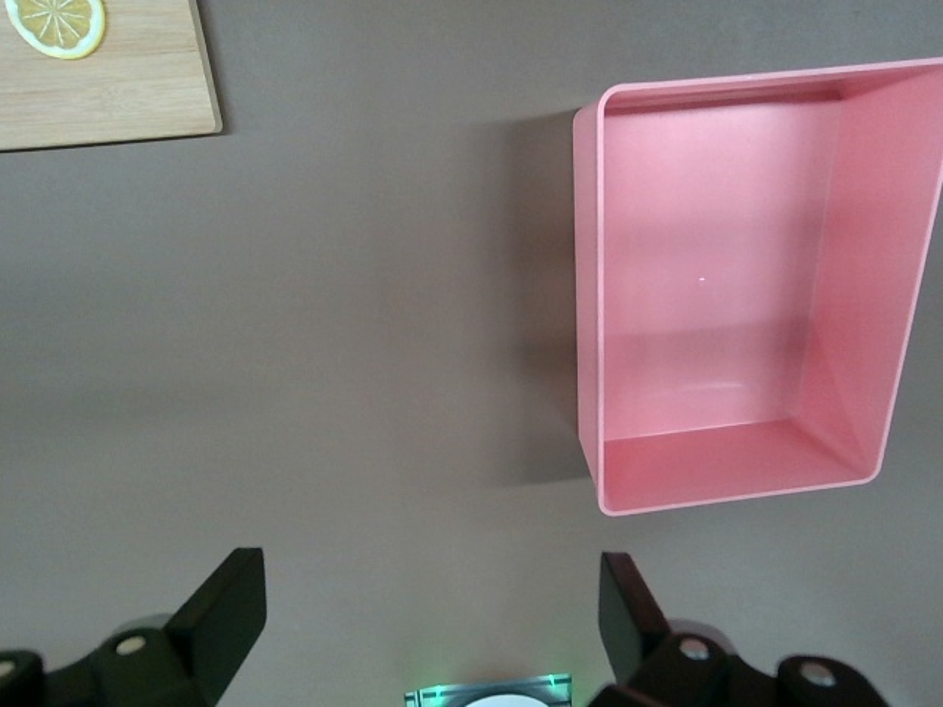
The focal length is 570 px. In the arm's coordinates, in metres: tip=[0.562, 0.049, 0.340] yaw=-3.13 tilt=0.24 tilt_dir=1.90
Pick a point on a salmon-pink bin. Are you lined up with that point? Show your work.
Salmon-pink bin: pixel (755, 209)
Going straight down, the gripper lands at: (427, 292)
Error right in the picture ≈ 0.282 m
Error up in the picture ≈ 0.064 m
Picture right, in the arm's axes = (cos(yaw), sin(yaw)) = (cos(-3.13), sin(-3.13)) = (-1.000, -0.012)
Picture up, in the arm's axes = (-sin(yaw), cos(yaw)) = (0.012, -1.000)
Move = error right · picture right + error up · picture up = 0.282 · (-1.000, -0.012) + 0.064 · (0.012, -1.000) = (-0.281, -0.067) m
New position = tip + move = (0.562, 0.049) + (-0.281, -0.067) = (0.281, -0.018) m
Length of the move = √((-0.281)² + (-0.067)²) = 0.289 m
Lined up (within 0.02 m)? 0.289 ≥ 0.02, so no
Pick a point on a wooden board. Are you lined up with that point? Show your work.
Wooden board: pixel (142, 87)
Going straight down, the gripper lands at: (427, 292)
Error right in the picture ≈ -0.195 m
Error up in the picture ≈ 0.159 m
Picture right, in the arm's axes = (cos(yaw), sin(yaw)) = (cos(-3.13), sin(-3.13)) = (-1.000, -0.012)
Picture up, in the arm's axes = (-sin(yaw), cos(yaw)) = (0.012, -1.000)
Move = error right · picture right + error up · picture up = -0.195 · (-1.000, -0.012) + 0.159 · (0.012, -1.000) = (0.197, -0.157) m
New position = tip + move = (0.562, 0.049) + (0.197, -0.157) = (0.759, -0.108) m
Length of the move = √(0.197² + (-0.157)²) = 0.252 m
Lined up (within 0.02 m)? 0.252 ≥ 0.02, so no
